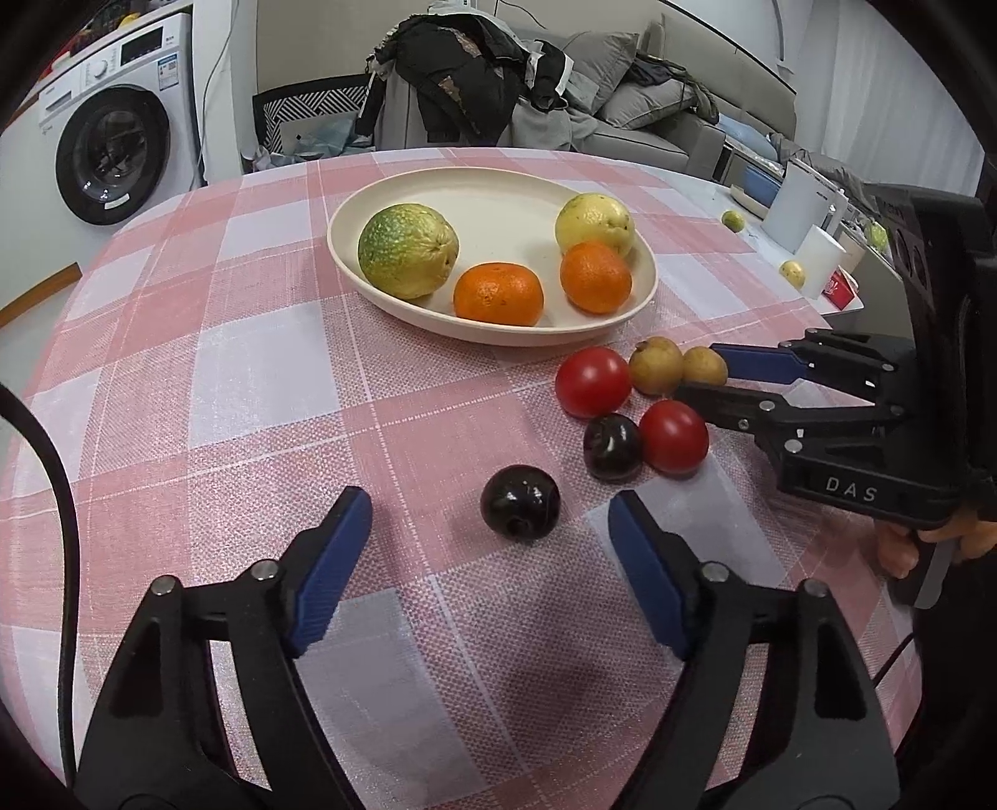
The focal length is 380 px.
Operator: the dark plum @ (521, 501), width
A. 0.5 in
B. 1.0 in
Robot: B
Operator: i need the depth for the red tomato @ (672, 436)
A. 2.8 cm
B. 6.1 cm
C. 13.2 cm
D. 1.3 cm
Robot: C
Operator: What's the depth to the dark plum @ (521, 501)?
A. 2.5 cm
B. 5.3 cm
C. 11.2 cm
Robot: C
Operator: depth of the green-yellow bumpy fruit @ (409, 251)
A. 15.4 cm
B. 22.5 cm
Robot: A
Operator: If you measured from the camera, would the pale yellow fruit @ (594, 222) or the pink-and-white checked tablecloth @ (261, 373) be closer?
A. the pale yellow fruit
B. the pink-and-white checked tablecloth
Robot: B
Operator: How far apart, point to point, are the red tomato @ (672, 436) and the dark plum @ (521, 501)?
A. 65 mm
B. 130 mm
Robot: A
